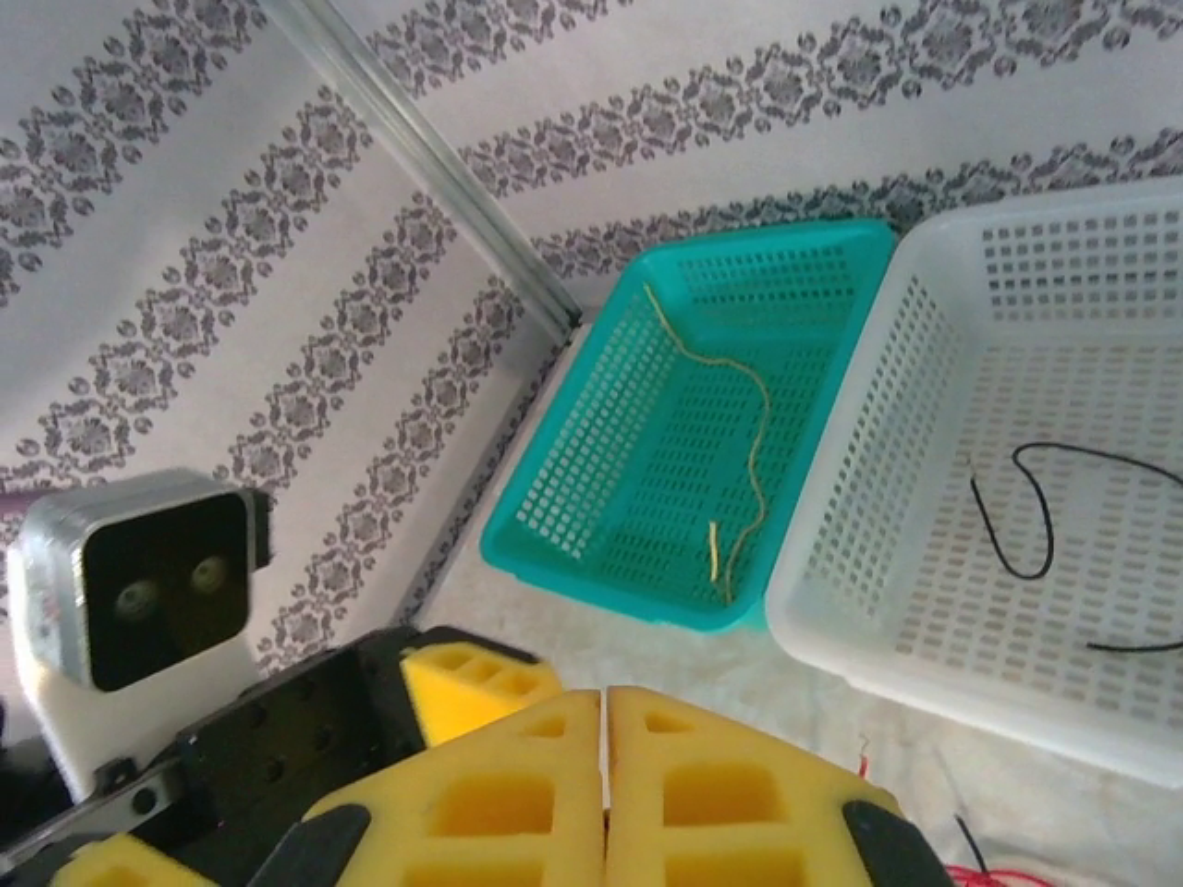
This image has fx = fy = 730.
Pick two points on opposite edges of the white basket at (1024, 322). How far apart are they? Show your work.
True size ~ 21.7 cm
Edges: (808, 483), (1170, 483)
Apparent size = 1170 - 808 = 362 px
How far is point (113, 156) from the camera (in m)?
0.584
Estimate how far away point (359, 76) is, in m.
0.711
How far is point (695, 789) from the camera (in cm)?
7.1
